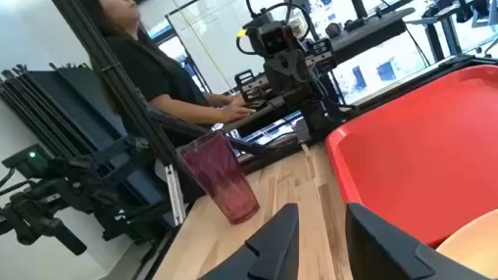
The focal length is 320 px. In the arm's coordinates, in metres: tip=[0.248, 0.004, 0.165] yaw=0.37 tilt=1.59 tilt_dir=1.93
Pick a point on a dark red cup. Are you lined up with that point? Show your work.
Dark red cup: pixel (207, 155)
Where the gripper would land if lowered straight down: below the picture
Gap right in the picture ≈ -0.185 m
Gap up in the picture ≈ 0.399 m
Picture right, in the arm's axes = (cos(yaw), sin(yaw)) = (cos(0.37), sin(0.37)) = (0.932, 0.362)
Picture up, in the arm's axes = (-sin(yaw), cos(yaw)) = (-0.362, 0.932)
Move = gap right × picture right + gap up × picture up = -0.185 × (0.932, 0.362) + 0.399 × (-0.362, 0.932) = (-0.317, 0.305) m
New position = tip + move = (0.248, 0.004) + (-0.317, 0.305) = (-0.069, 0.309) m
Length of the move = √((-0.317)² + 0.305²) = 0.440 m
Lined up (within 0.02 m)? 0.440 ≥ 0.02, so no
